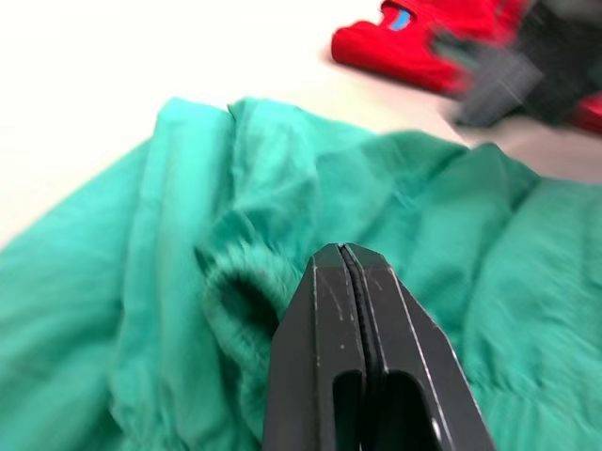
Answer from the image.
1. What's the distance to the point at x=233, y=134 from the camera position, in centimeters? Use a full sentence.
From where the picture was taken, the point at x=233, y=134 is about 16.1 centimeters away.
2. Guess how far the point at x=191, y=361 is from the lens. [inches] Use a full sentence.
From the viewpoint of this photo, the point at x=191, y=361 is 3.2 inches away.
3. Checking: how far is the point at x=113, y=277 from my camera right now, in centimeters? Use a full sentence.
The distance between the lens and the point at x=113, y=277 is 10.6 centimeters.
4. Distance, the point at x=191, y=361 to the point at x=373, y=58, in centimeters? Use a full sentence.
As the crow flies, the point at x=191, y=361 to the point at x=373, y=58 is 26.7 centimeters.
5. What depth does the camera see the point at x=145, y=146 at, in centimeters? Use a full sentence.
From where the picture was taken, the point at x=145, y=146 is about 15.9 centimeters away.
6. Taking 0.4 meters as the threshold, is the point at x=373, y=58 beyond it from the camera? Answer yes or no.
no
